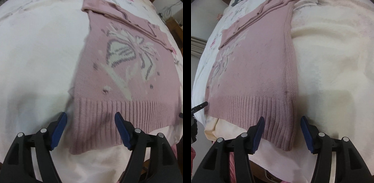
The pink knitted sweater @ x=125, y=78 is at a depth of 15.9 cm.
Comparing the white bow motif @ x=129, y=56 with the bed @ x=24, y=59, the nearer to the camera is the bed.
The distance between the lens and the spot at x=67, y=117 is 11.8 cm.
